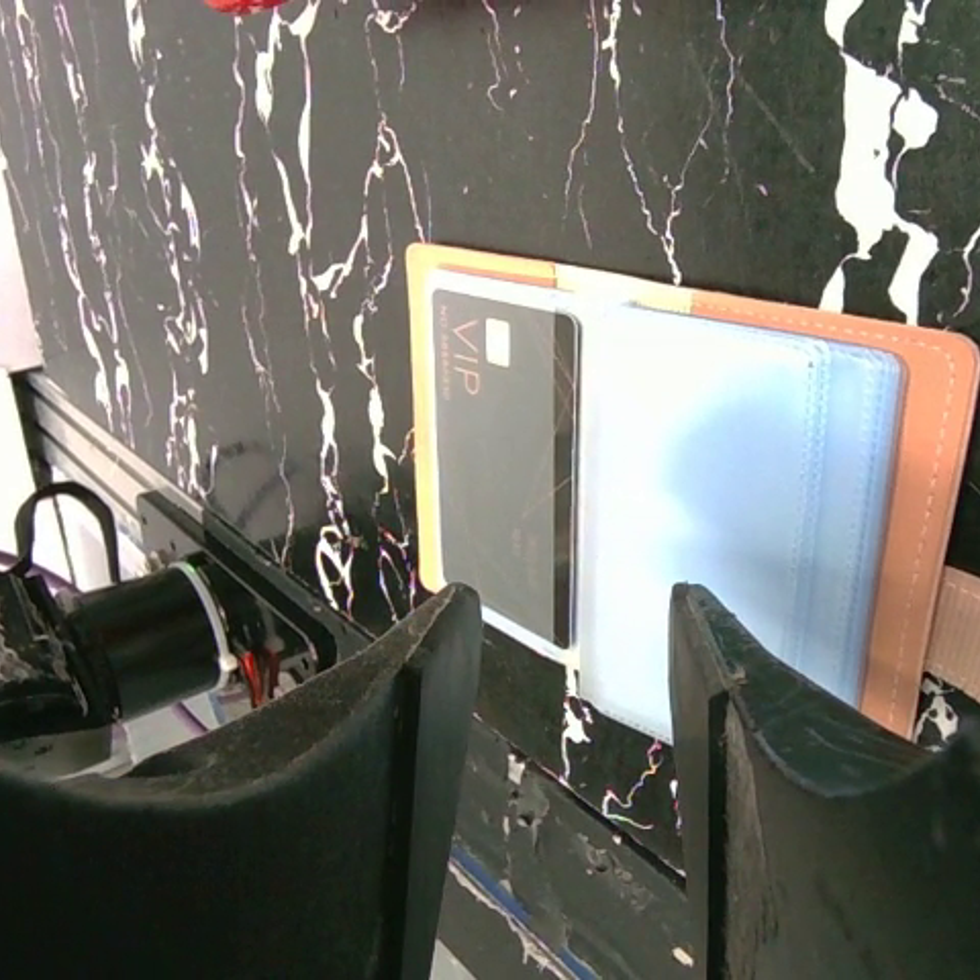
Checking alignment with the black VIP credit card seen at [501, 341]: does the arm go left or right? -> left
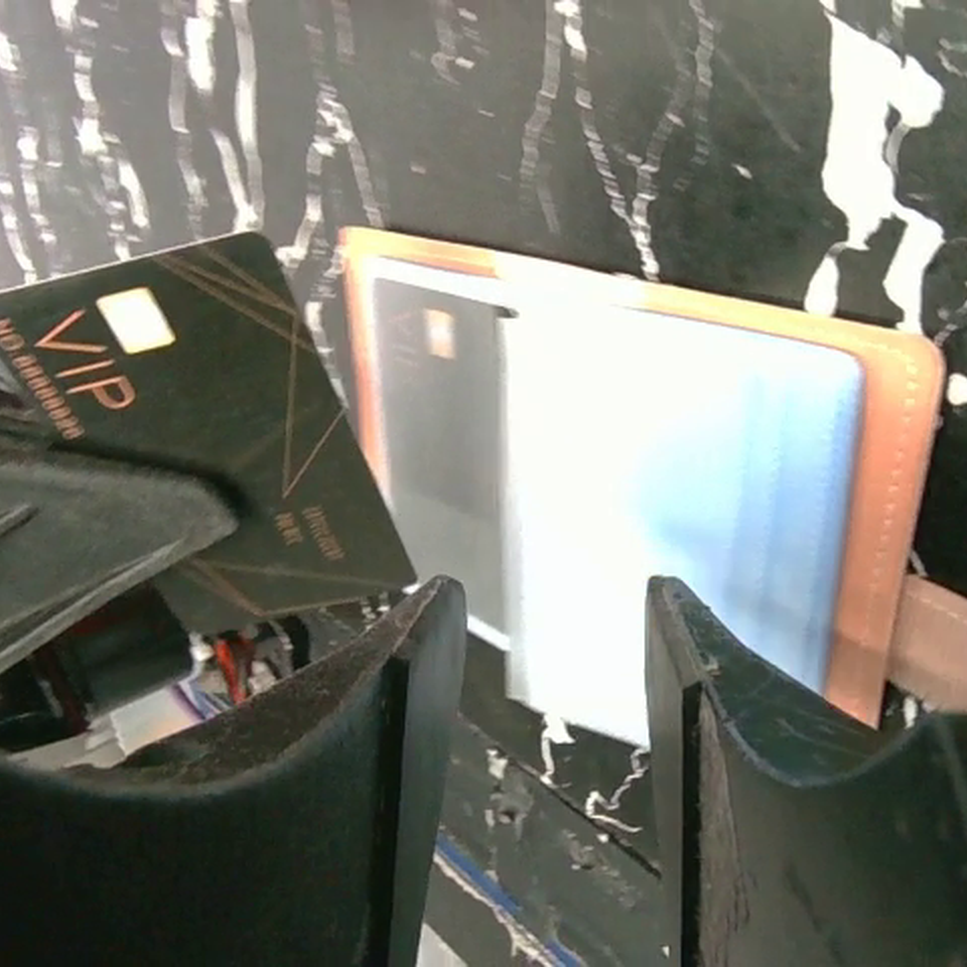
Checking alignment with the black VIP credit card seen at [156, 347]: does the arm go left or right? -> left
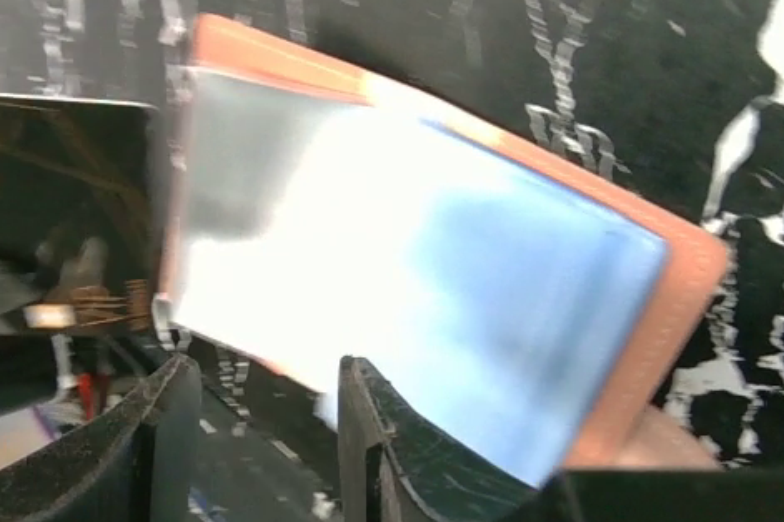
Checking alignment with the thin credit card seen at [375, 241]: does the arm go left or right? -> right
